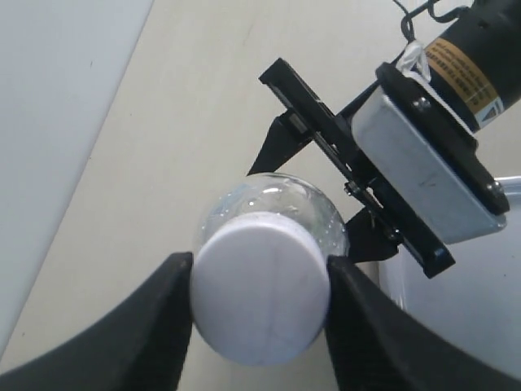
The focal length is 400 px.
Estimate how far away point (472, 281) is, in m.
0.289
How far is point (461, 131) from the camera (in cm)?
17.8
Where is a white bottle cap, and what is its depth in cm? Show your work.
Pixel: (259, 289)
Edges: (190, 288), (329, 288)
Apparent size = 329 - 190 = 139 px
Physical size ≈ 3.5 cm
Depth = focal length · physical size / apparent size = 400 · 3.5 / 139 = 10.1 cm
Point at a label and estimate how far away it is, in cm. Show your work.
Pixel: (449, 61)
Edges: (434, 42), (495, 117)
Apparent size = √((495 - 434)² + (117 - 42)²) = 97 px
Physical size ≈ 5.2 cm
Depth = focal length · physical size / apparent size = 400 · 5.2 / 97 = 21.4 cm
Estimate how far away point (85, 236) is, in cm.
39.3
